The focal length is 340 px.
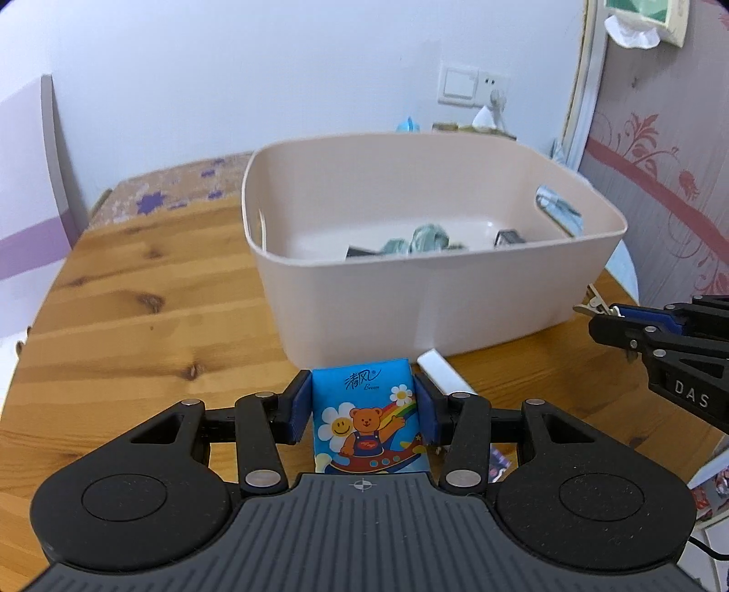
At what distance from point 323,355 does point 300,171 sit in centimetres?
19.3

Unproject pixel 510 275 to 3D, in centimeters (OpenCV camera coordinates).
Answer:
(8.8, -1.4, 19.1)

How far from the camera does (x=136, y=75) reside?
1.359 ft

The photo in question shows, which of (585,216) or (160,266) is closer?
(585,216)

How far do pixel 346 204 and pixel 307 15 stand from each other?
1.362ft

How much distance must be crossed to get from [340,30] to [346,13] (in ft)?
0.122

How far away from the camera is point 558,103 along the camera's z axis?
65.4 cm

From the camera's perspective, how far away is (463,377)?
0.253m

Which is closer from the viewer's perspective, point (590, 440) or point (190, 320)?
point (590, 440)

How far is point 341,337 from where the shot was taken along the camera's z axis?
7.97 inches

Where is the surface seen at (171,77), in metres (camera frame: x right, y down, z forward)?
(-0.348, -0.403, 0.445)

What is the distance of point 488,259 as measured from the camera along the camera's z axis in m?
0.175

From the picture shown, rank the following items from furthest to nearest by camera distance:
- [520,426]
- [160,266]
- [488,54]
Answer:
[488,54] → [160,266] → [520,426]

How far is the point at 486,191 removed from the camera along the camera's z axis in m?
0.378

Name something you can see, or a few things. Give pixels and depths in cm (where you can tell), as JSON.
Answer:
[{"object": "small dark box", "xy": [508, 237]}, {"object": "soft blue tissue pack", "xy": [369, 419], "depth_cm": 12.9}, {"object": "flat white rectangular block", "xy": [444, 375], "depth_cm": 22.0}]

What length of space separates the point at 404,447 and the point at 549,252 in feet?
0.469

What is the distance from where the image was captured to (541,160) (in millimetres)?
312

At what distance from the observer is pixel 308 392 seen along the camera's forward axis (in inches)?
5.11
